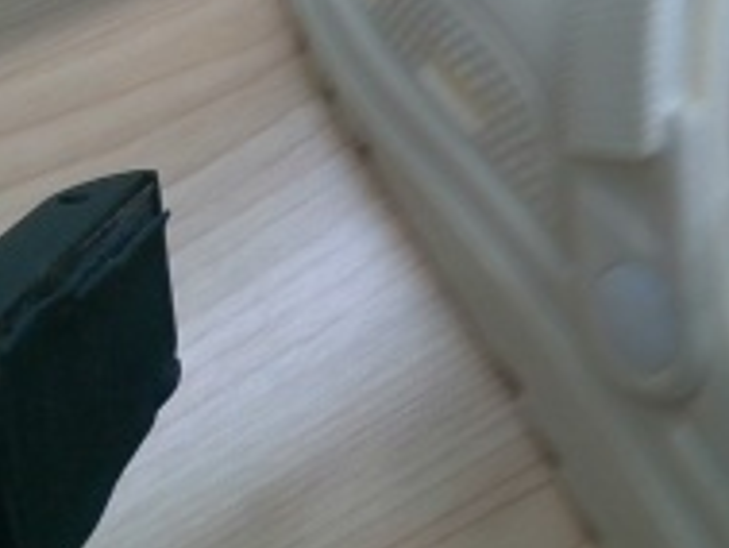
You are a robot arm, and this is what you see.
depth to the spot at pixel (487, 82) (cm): 14.5
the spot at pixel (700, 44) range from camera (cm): 11.1
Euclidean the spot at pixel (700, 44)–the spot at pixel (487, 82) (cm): 4.2
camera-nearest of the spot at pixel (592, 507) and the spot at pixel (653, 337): spot at pixel (653, 337)
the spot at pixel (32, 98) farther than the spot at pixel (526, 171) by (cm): 4.7
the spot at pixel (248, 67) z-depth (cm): 19.6
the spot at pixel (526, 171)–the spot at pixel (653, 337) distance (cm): 3.6
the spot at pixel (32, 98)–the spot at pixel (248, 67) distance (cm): 4.7
